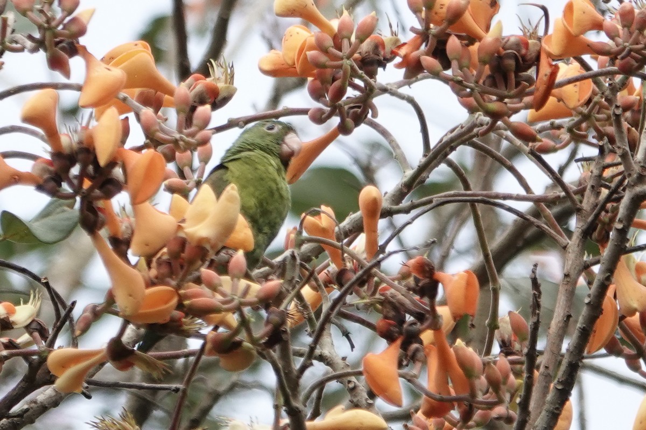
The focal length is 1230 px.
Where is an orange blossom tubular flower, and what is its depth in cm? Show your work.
Position in the image: (121, 278)
Endpoints: (96, 231), (138, 310)
Size in the image = sqrt((138 - 96)**2 + (310 - 231)**2) = 89 px
Actual size ~ 4.5 cm
Depth = focal length * actual size / size in the image = 1230 * 4.5 / 89 = 62.2 cm
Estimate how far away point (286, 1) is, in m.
0.735
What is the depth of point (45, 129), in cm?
63.1
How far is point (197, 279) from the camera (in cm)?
64.0
